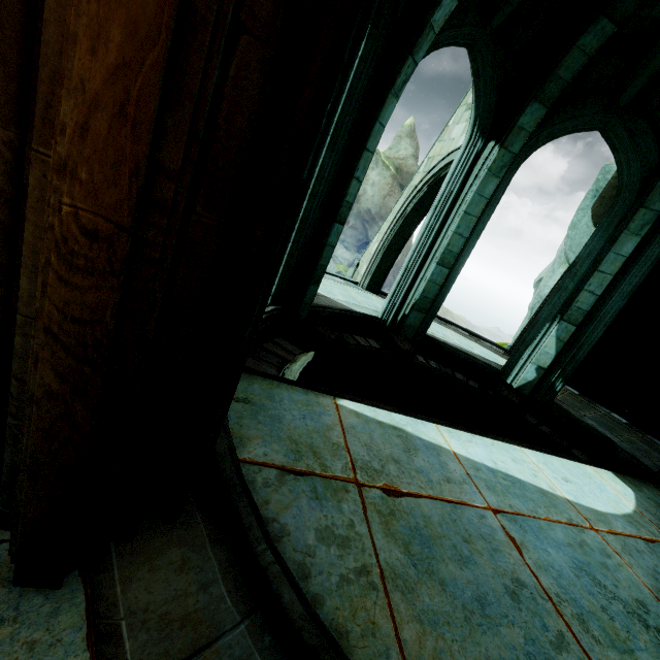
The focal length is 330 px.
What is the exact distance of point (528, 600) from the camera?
2680mm

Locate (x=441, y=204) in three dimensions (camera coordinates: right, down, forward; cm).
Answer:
(257, -288, 757)

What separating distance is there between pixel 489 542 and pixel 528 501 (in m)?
1.25

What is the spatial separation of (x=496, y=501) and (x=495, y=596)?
126 centimetres

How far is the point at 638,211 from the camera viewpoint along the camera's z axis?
6.68m

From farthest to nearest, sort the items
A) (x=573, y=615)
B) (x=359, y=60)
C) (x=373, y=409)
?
(x=359, y=60)
(x=373, y=409)
(x=573, y=615)

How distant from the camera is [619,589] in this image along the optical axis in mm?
3227

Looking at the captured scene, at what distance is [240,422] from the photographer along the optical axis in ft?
10.5

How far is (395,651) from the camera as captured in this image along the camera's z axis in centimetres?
197

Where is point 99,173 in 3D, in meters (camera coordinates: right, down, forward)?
(-0.65, -0.44, 0.93)

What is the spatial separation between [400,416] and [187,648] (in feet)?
11.4

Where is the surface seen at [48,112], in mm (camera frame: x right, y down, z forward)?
(-892, -689, 1048)

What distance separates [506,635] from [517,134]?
787 centimetres

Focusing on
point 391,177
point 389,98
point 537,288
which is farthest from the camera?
point 391,177

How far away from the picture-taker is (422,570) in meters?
2.53

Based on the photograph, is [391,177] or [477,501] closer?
[477,501]

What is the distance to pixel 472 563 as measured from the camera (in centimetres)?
279

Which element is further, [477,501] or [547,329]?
[547,329]

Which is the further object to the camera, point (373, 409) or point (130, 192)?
point (373, 409)

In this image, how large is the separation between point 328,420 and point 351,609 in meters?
1.89

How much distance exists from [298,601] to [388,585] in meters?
0.78

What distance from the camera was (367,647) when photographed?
1.93m

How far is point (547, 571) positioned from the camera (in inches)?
120
